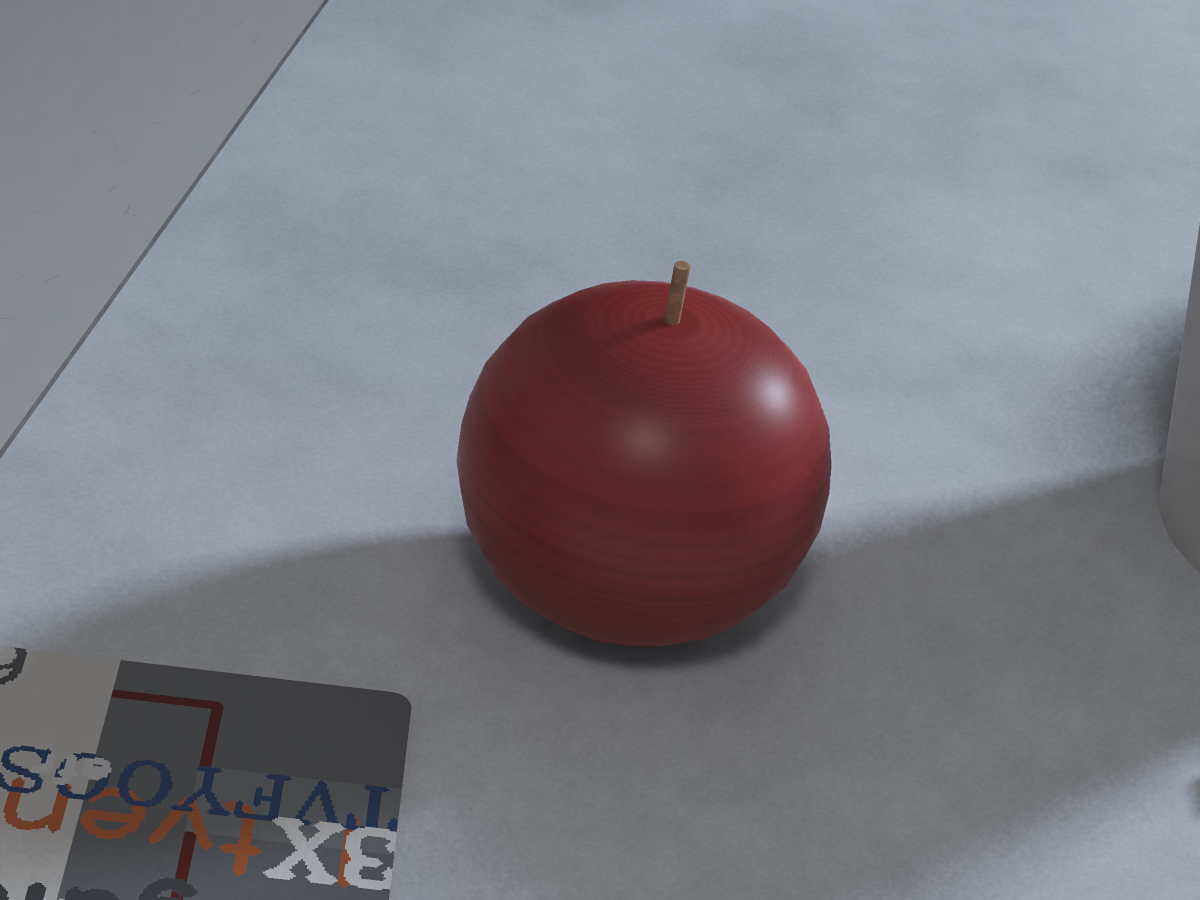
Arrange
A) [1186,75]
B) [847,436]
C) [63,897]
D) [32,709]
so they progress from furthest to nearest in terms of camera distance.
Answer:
[1186,75] → [847,436] → [32,709] → [63,897]

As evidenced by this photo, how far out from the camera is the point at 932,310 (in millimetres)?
491

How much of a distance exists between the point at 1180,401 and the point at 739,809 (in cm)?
12.1

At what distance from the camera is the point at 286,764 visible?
359 mm

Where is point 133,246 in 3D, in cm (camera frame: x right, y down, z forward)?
(-31.6, -13.8, 161.9)

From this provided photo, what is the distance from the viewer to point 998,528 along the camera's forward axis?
43.4 centimetres

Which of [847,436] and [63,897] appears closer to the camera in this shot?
[63,897]

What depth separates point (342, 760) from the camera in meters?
0.361

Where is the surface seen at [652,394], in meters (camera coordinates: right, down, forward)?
(0.008, -0.008, 0.360)

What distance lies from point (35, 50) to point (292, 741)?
1.542m

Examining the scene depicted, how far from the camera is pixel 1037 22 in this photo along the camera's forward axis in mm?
610

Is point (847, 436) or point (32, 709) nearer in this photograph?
point (32, 709)

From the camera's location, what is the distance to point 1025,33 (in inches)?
23.78

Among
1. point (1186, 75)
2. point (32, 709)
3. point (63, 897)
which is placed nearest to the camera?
point (63, 897)

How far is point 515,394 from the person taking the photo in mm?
367

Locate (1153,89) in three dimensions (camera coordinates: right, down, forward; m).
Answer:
(0.136, -0.089, 0.589)

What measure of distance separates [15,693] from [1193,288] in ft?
0.688

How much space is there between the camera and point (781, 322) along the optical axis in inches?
18.85

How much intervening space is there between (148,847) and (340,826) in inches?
1.10

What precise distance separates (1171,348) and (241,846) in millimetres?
238

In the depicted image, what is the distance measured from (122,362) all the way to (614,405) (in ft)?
0.387

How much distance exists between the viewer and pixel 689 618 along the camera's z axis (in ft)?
1.214
